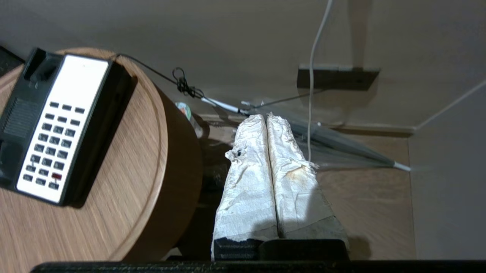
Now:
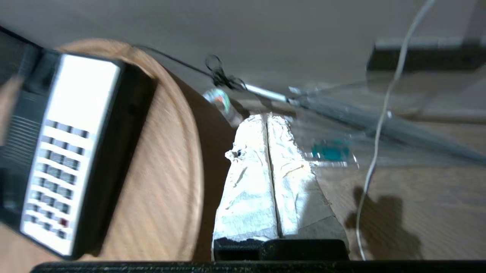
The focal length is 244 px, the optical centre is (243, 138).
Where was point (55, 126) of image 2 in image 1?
[56, 105]
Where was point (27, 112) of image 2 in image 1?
[29, 96]
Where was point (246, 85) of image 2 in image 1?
[205, 96]
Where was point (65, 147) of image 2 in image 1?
[63, 121]
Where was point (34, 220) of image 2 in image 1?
[30, 178]
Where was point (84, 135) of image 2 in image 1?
[81, 111]
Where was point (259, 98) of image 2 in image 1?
[217, 112]
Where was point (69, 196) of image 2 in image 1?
[63, 156]
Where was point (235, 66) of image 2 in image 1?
[196, 81]
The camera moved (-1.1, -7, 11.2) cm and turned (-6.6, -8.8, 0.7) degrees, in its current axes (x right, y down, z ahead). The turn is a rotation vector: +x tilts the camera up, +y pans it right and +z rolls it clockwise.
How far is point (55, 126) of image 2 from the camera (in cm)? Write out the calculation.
In image 1: (56, 105)
Lens distortion: small
With the camera's turn undone = (56, 105) rotated by (6.6, 8.8, -0.7) degrees = (106, 82)
Shift in x = 106 - 55 = 51 px
Pixels from centre = 106 - 243 = -137 px
Depth = (focal length × move right - pixels from centre × move ahead) / shift = (244 × (-1.1) - (-137) × 11.2) / 51 = (-268.4 - (-1534.4)) / 51 = 1266 / 51 = 24.8 cm
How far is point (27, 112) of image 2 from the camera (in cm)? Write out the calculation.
In image 1: (29, 96)
Lens distortion: small
With the camera's turn undone = (29, 96) rotated by (6.6, 8.8, -0.7) degrees = (83, 75)
Shift in x = 83 - 27 = 56 px
Pixels from centre = 83 - 243 = -160 px
Depth = (focal length × move right - pixels from centre × move ahead) / shift = (244 × (-1.1) - (-160) × 11.2) / 56 = (-268.4 - (-1792)) / 56 = 1523.6 / 56 = 27.2 cm
